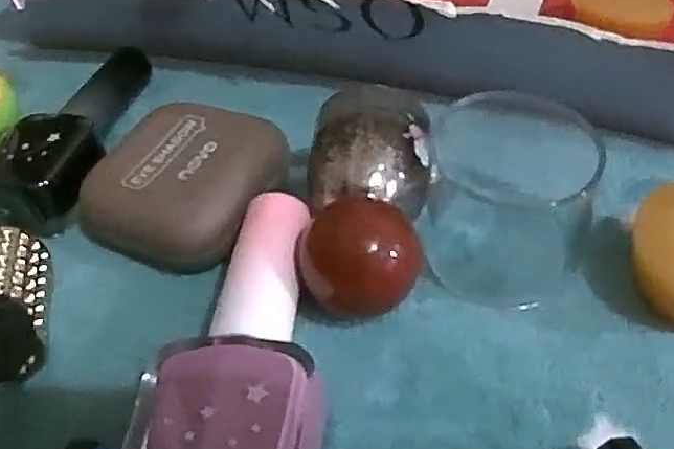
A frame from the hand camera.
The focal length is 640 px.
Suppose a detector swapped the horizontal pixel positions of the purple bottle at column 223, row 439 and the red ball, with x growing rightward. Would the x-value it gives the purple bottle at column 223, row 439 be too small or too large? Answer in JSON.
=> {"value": "too large"}
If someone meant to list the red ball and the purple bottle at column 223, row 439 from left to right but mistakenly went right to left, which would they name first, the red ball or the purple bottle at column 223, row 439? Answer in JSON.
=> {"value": "the red ball"}
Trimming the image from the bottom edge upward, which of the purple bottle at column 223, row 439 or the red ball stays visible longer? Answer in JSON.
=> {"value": "the red ball"}
